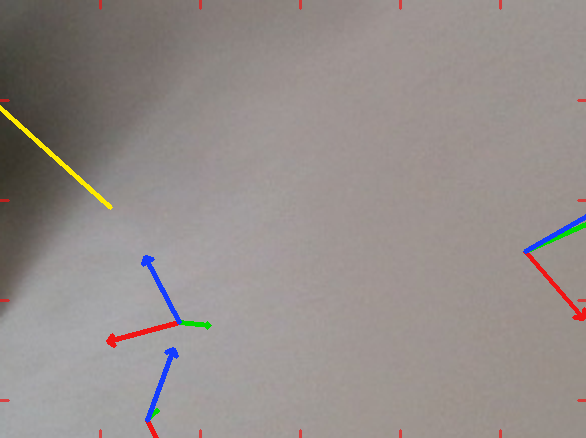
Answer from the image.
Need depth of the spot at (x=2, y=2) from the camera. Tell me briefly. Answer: Maybe 0.308 m.
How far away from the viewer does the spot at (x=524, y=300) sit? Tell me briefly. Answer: Roughly 0.327 m from the viewpoint.
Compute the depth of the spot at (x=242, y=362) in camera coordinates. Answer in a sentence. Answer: The depth is 0.340 m.
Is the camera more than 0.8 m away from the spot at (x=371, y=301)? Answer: No.
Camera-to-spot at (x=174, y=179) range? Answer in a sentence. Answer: It's roughly 0.322 m from the lens.
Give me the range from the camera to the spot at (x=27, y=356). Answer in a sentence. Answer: The camera is 0.345 m from the spot at (x=27, y=356).
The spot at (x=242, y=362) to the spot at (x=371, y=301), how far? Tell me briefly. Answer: Around 0.061 m, point to point.
